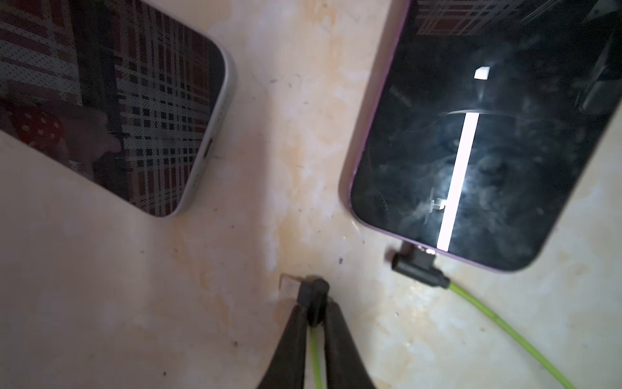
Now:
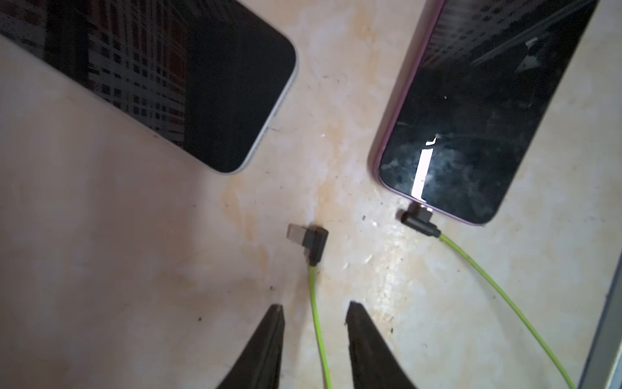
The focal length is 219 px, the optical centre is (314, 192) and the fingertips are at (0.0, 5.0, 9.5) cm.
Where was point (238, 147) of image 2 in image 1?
[175, 186]
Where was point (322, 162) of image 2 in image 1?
[280, 192]
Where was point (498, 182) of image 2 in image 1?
[540, 209]
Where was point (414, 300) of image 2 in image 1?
[419, 366]
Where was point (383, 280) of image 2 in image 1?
[373, 339]
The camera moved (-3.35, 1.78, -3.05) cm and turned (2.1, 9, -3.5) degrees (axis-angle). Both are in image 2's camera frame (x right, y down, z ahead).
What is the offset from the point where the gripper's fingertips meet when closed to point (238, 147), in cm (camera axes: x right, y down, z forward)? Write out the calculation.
Match in image 1: (175, 186)
Lens distortion: small
Without the rotation = (175, 186) rotated by (-2.1, -9, 3.5) degrees = (122, 183)
Parallax in x = 122 − 238 = -116 px
Pixels from centre = 122 − 314 = -192 px
Depth = (focal length × move right − pixels from centre × move ahead) ÷ parallax = (219 × (-3.35) − (-192) × (-3.05)) ÷ (-116) = (-733.65 − 585.6) ÷ (-116) = -1319.25 ÷ (-116) = 11.4 cm
Right of the camera ≈ -3.9 cm
Down from the camera ≈ -2.2 cm
Offset = (right, down, depth) − fingertips = (-3.9, -2.2, 11.4) − (0.0, 5.0, 9.5) = (-3.9, -7.2, 1.9) cm
Would the fingertips close on that exact spot? no
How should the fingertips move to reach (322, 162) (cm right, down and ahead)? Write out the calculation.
Match in image 1: (280, 192)
Lens distortion: small
Without the rotation = (280, 192) rotated by (-2.1, -9, 3.5) degrees = (243, 197)
Parallax in x = 243 − 322 = -79 px
Pixels from centre = 243 − 314 = -71 px
Depth = (focal length × move right − pixels from centre × move ahead) ÷ parallax = (219 × (-3.35) − (-71) × (-3.05)) ÷ (-79) = (-733.65 − 216.55) ÷ (-79) = -950.2 ÷ (-79) = 12.0 cm
Right of the camera ≈ 0.5 cm
Down from the camera ≈ -1.5 cm
Offset = (right, down, depth) − fingertips = (0.5, -1.5, 12.0) − (0.0, 5.0, 9.5) = (0.5, -6.5, 2.5) cm
Would the fingertips close on that exact spot? no
